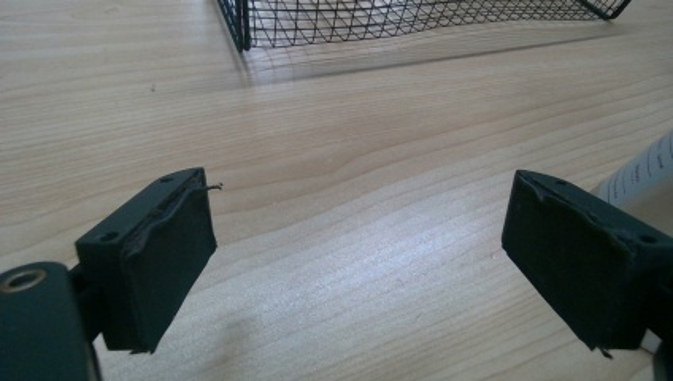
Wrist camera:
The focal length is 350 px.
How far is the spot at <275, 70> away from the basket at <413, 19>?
About 133 mm.
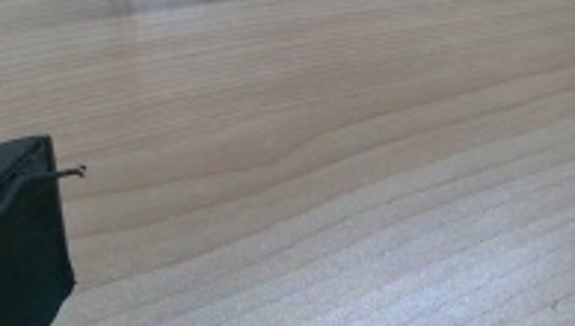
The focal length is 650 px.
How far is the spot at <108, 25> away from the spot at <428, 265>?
About 131 mm.
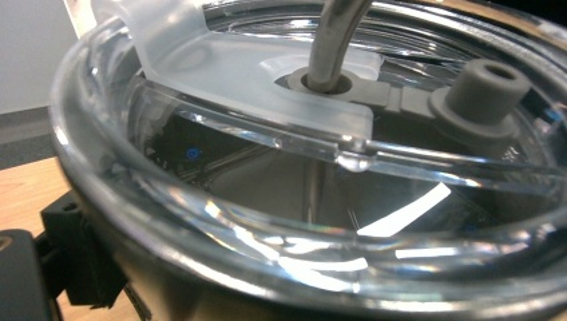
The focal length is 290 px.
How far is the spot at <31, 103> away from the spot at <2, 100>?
About 101 mm.
